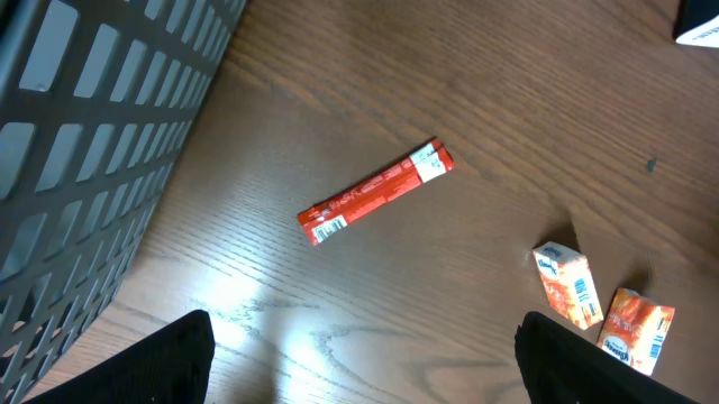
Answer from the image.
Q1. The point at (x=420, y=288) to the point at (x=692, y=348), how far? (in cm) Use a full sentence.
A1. The Euclidean distance from the point at (x=420, y=288) to the point at (x=692, y=348) measures 35.1 cm.

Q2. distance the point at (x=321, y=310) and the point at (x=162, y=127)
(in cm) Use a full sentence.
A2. The straight-line distance between the point at (x=321, y=310) and the point at (x=162, y=127) is 23.7 cm.

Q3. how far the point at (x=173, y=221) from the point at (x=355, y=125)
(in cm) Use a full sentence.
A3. The straight-line distance between the point at (x=173, y=221) and the point at (x=355, y=125) is 19.6 cm.

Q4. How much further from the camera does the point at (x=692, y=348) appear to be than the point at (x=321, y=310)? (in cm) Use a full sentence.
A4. The front-to-back separation from the point at (x=321, y=310) back to the point at (x=692, y=348) is 5.9 cm.

